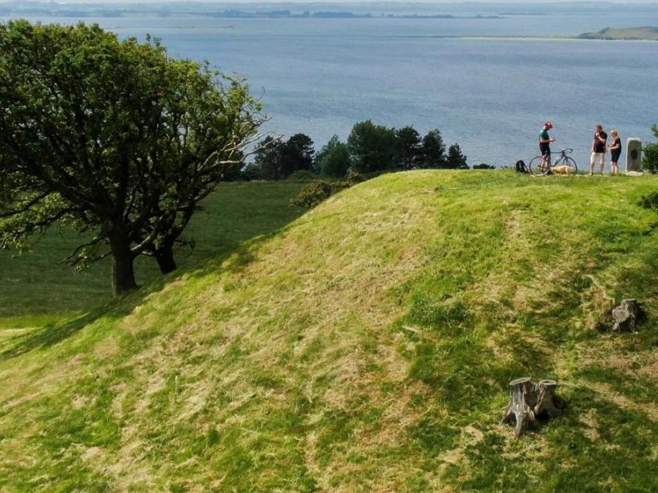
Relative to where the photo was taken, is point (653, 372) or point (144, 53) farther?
point (144, 53)

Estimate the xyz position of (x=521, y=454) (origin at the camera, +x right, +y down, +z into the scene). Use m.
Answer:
(4.46, 4.82, 19.08)

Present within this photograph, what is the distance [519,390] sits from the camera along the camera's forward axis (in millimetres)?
19578

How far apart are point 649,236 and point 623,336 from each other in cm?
584

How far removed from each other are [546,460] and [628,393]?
10.4 feet

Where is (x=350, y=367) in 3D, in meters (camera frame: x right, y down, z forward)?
(0.60, 3.40, 23.37)

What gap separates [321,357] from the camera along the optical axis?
2434 cm

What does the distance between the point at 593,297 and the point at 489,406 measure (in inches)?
215

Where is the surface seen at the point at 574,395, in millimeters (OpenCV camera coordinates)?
(6107, 3715, 20482)

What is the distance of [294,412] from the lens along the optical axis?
884 inches

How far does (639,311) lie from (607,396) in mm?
3461

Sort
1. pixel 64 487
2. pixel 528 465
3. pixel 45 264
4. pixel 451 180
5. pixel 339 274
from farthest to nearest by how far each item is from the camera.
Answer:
pixel 45 264 → pixel 451 180 → pixel 339 274 → pixel 64 487 → pixel 528 465

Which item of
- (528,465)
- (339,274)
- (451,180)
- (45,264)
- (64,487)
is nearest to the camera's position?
(528,465)

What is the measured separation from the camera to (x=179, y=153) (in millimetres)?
39642

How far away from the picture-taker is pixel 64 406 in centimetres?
2665

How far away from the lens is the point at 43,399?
27648mm

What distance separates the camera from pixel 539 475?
60.5 feet

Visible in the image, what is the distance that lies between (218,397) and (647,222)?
15.4 meters

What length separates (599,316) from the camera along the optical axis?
22.8 meters

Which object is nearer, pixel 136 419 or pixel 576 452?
pixel 576 452

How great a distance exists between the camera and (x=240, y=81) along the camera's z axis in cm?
4188

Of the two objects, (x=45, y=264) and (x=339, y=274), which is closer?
(x=339, y=274)

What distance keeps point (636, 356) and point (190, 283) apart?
18.3m
